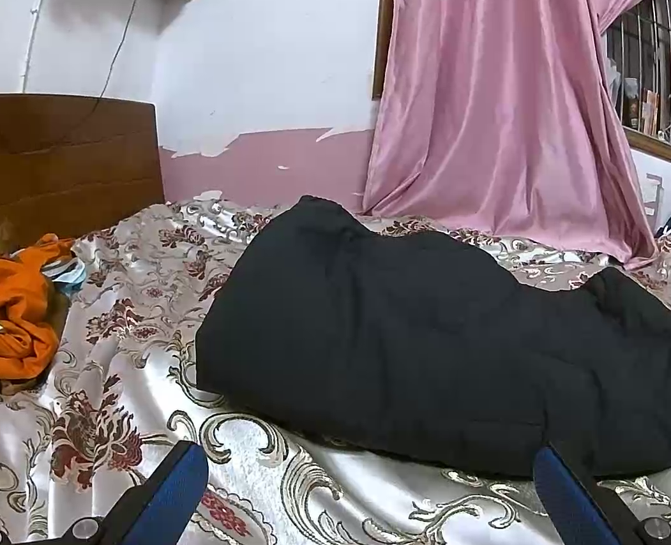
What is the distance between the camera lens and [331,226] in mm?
390

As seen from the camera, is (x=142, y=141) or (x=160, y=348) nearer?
(x=160, y=348)

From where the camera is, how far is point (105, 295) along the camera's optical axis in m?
0.672

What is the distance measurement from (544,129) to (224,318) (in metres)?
1.324

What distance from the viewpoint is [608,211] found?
1227mm

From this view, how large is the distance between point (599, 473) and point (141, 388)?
1.360 ft

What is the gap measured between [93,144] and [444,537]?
4.468 feet

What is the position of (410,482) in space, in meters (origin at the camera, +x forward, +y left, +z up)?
(0.253, -0.053, -0.152)

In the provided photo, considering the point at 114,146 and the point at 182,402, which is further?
the point at 114,146

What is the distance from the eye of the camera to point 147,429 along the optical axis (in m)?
0.262

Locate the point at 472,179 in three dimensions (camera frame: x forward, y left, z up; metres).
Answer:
(1.357, -0.492, 0.355)

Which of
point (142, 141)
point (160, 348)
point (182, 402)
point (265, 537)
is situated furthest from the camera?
point (142, 141)

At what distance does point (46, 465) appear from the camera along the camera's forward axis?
219mm

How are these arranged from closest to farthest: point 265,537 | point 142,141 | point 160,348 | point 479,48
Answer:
point 265,537
point 160,348
point 479,48
point 142,141

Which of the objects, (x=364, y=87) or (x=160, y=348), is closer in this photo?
(x=160, y=348)

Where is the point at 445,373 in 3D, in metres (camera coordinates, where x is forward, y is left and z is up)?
(0.264, -0.078, -0.071)

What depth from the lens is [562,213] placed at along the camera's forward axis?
1264mm

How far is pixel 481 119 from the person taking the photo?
4.124 feet

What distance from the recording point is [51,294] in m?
0.555

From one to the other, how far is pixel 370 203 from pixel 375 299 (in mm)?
1110

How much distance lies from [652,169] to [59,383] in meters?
2.012

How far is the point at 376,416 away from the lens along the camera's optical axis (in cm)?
25.4

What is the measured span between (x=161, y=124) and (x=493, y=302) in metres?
1.624
